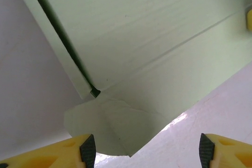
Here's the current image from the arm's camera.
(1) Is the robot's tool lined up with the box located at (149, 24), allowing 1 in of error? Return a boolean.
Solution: False
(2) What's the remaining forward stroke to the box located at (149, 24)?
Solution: Approx. 3.7 cm
